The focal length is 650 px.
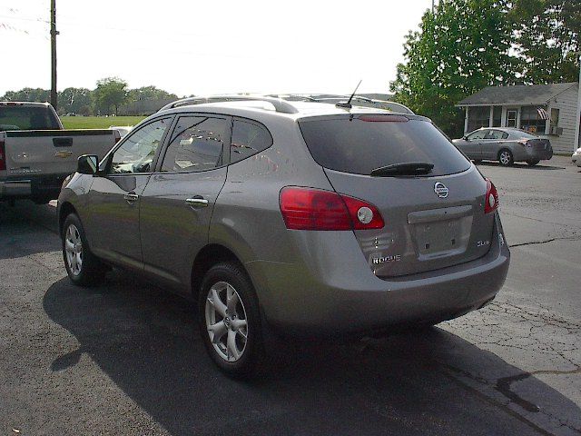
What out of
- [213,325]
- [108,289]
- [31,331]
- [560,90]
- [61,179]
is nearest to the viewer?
[213,325]

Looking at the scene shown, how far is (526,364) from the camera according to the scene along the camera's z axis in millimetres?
4316

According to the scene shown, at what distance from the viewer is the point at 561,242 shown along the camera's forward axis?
8562 millimetres

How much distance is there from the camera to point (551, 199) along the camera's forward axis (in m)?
13.3

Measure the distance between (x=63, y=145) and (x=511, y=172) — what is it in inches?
617

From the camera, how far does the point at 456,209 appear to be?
154 inches

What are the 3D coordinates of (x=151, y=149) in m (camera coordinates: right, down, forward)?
(-1.10, -0.54, 5.09)

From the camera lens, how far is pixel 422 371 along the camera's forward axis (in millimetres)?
4191

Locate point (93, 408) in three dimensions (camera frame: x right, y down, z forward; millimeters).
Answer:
(-1116, 1079, 3662)

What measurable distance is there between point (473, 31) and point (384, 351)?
43.8 m

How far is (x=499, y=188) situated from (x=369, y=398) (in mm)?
12817

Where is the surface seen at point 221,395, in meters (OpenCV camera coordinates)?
(-0.41, 1.05, 3.83)

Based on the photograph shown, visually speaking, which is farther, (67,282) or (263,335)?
(67,282)

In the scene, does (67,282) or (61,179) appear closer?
(67,282)

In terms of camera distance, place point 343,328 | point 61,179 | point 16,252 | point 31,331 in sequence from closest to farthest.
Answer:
point 343,328 < point 31,331 < point 16,252 < point 61,179

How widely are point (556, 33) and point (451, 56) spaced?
12.4 metres

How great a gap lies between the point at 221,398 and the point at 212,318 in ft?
1.93

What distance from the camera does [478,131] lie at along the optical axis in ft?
84.2

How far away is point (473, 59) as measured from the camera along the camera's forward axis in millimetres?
45688

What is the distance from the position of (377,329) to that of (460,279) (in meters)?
0.62

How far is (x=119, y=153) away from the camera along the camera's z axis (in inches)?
220

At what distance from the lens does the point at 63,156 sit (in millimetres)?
9508
